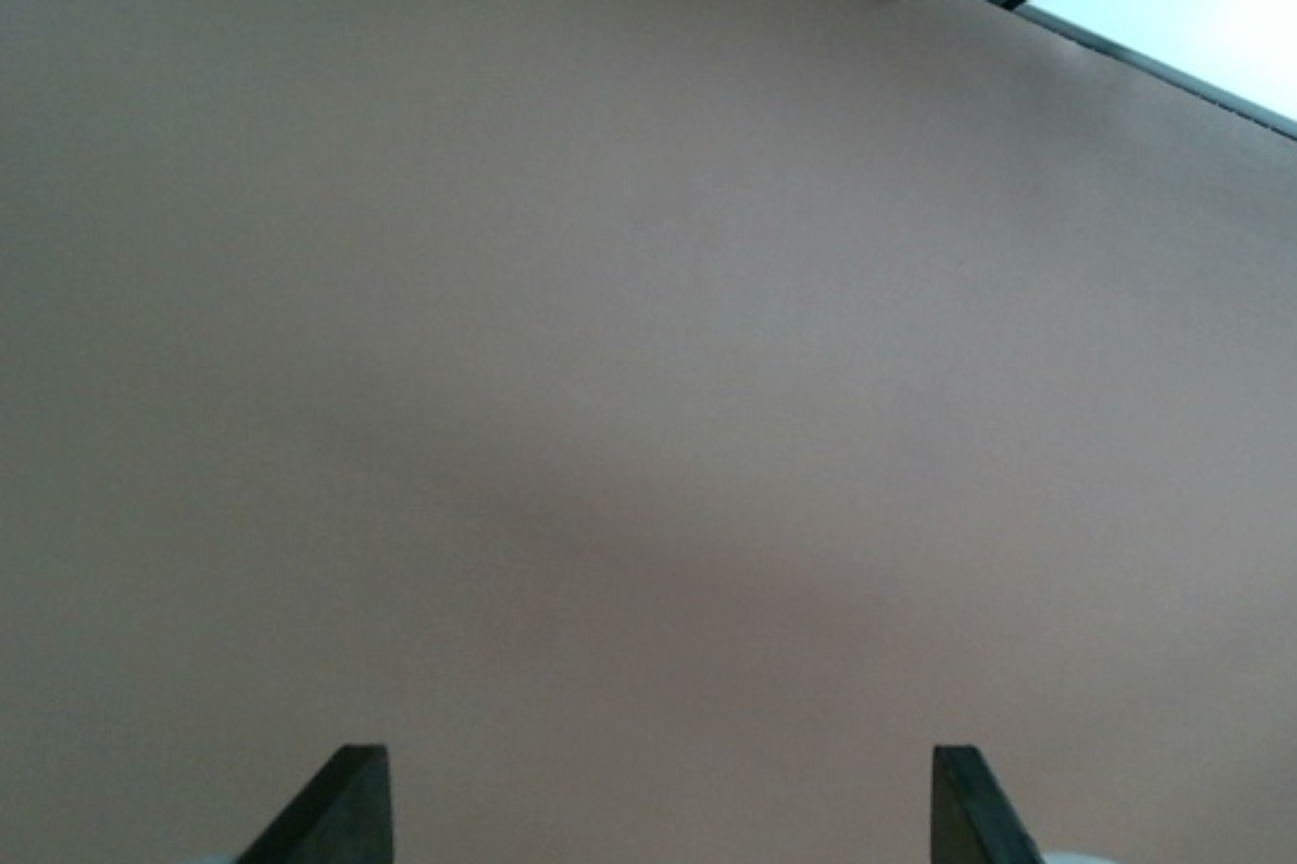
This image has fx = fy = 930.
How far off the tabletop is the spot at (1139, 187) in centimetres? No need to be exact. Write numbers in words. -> zero centimetres
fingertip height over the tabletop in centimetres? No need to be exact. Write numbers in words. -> forty-one centimetres
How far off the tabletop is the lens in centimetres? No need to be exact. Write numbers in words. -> fifty-seven centimetres
